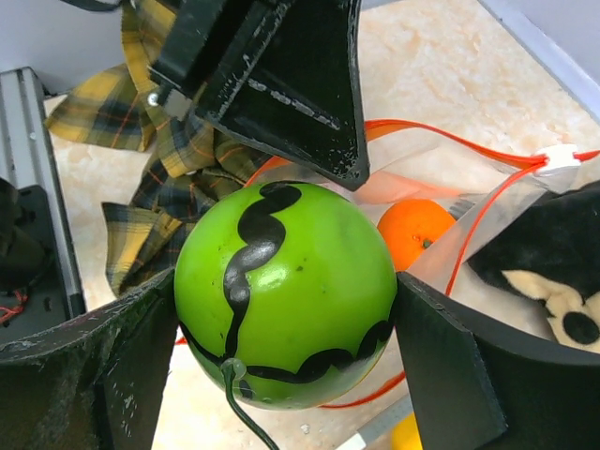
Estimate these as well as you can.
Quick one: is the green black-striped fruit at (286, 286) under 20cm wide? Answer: yes
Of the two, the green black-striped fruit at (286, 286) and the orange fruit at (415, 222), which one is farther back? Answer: orange fruit
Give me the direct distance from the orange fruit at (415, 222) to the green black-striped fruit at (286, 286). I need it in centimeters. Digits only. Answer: 24.1
